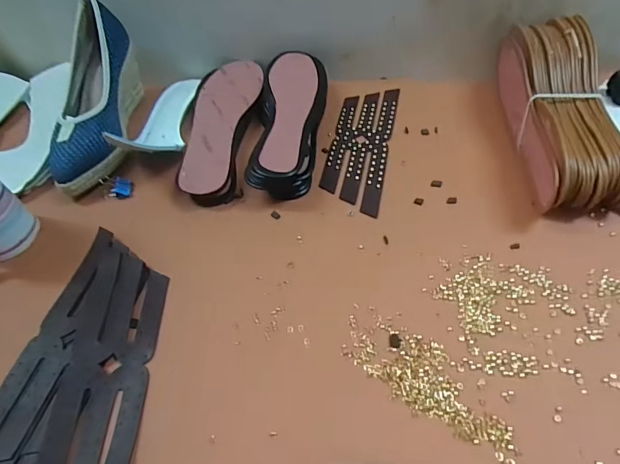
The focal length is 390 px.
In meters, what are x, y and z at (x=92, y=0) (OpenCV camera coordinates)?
(-0.253, -0.269, 0.454)

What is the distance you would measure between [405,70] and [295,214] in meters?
0.279

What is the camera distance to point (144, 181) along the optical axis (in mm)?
460

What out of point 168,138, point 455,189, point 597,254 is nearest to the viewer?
point 597,254

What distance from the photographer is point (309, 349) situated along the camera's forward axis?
0.328 metres

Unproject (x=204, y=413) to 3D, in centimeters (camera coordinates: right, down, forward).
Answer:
(-8.2, 14.0, 30.1)

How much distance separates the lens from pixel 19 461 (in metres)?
0.285

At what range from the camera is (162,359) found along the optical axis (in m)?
0.328

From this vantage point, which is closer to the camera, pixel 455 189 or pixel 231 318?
pixel 231 318

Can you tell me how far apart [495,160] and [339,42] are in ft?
1.023

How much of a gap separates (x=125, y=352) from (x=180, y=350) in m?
0.047

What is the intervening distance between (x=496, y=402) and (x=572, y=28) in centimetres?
41.0

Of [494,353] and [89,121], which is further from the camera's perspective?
[89,121]

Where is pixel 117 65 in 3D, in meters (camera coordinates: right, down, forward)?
(-0.233, -0.201, 0.471)

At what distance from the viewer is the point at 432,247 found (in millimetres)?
379

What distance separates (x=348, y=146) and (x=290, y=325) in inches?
9.06

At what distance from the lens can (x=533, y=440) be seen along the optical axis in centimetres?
27.7

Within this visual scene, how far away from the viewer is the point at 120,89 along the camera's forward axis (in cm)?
48.1

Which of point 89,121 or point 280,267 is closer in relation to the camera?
point 280,267

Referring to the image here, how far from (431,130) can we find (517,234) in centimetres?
17.0

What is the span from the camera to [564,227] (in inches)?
14.94

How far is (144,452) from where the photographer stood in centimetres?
28.9

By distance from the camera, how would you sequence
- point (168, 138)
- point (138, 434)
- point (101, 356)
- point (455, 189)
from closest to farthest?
point (138, 434), point (101, 356), point (455, 189), point (168, 138)
